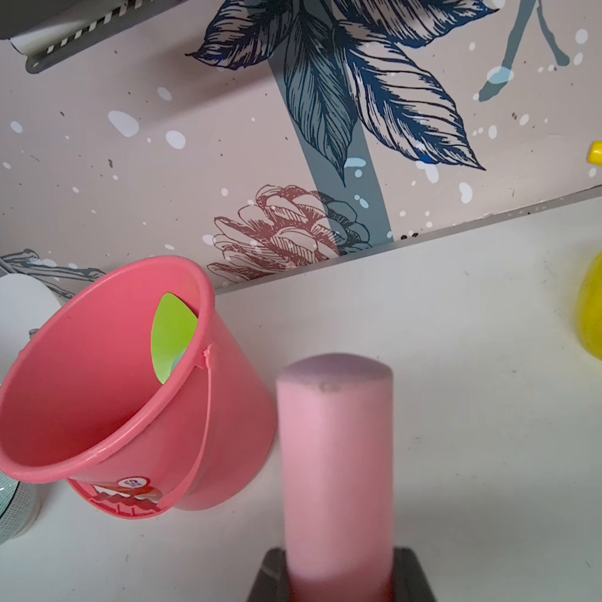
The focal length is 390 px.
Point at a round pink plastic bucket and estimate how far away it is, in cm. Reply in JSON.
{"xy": [151, 446], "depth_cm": 30.0}
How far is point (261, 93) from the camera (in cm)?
47.2
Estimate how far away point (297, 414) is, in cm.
7.6
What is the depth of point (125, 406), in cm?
44.8
